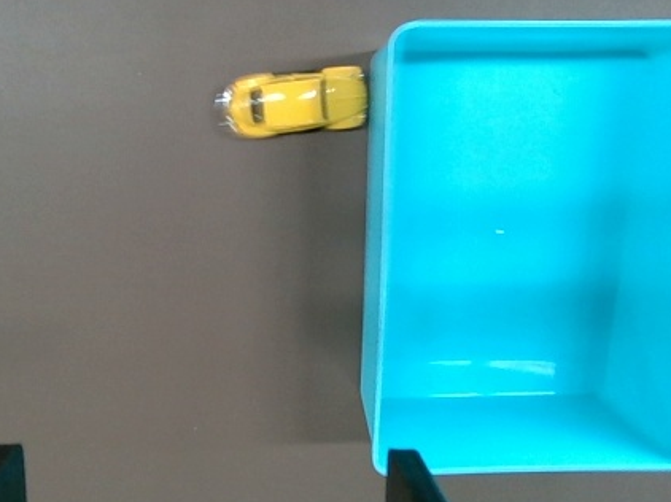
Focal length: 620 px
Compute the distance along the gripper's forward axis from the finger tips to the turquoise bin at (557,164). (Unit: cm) About 34.9 centimeters
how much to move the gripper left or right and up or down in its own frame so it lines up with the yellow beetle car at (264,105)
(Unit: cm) 2.3 centimeters right and 12.4 centimeters up
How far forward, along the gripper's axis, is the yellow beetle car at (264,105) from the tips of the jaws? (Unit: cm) About 31.5 centimeters
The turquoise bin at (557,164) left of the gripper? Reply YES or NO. NO
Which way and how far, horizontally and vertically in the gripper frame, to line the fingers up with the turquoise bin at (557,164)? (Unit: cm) 26.5 centimeters right and 8.1 centimeters up
